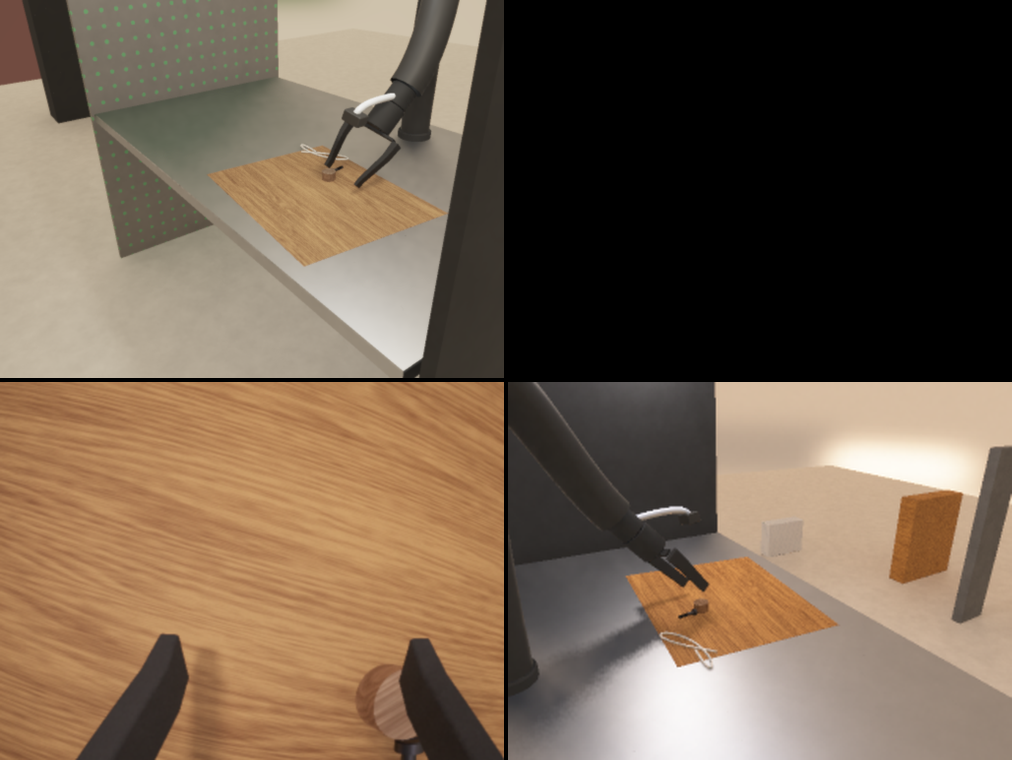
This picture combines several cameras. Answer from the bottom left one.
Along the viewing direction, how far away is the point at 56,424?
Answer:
~17 centimeters
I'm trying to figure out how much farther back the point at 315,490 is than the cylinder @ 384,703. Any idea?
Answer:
~3 centimeters
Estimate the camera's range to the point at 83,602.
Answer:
~16 centimeters
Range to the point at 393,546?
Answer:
~18 centimeters
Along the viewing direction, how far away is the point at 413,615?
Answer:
~18 centimeters
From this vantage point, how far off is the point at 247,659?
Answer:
~17 centimeters
